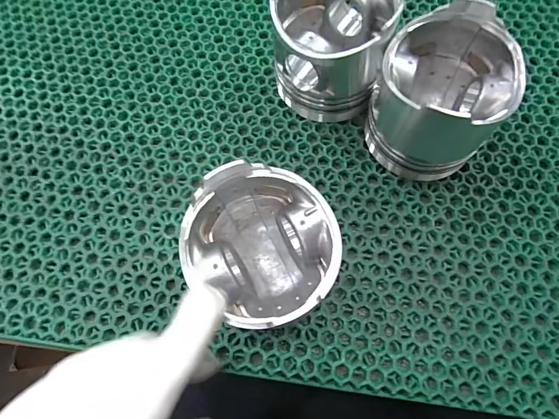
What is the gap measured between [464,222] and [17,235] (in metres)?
0.350

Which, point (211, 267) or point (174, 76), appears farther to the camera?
point (174, 76)

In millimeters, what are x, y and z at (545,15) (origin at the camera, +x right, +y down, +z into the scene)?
(252, -182, 336)

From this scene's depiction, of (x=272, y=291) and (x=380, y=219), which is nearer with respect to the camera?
(x=272, y=291)

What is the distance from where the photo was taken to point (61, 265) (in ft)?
0.925

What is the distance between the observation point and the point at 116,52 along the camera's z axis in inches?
13.64

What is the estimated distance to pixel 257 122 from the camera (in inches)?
12.35

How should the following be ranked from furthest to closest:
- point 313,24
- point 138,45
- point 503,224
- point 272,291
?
1. point 138,45
2. point 313,24
3. point 503,224
4. point 272,291

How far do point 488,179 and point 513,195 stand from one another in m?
0.022

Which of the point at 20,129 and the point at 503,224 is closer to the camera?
the point at 503,224

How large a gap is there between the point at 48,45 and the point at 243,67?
0.188 meters

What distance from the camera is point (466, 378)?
9.38 inches

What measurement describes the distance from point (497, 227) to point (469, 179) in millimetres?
43

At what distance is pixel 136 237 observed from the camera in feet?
0.941

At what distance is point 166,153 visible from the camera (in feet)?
1.011

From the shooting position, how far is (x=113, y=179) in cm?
30.3

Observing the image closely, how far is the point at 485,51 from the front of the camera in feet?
0.831

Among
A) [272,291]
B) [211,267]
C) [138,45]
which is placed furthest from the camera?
[138,45]

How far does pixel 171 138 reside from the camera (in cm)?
31.3

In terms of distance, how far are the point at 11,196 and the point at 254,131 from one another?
0.205 metres

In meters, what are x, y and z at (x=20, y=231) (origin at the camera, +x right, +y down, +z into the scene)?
(-0.205, 0.018, 0.294)

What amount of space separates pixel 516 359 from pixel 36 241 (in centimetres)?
36.6

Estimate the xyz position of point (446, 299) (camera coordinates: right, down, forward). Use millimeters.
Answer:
(122, 66, 258)
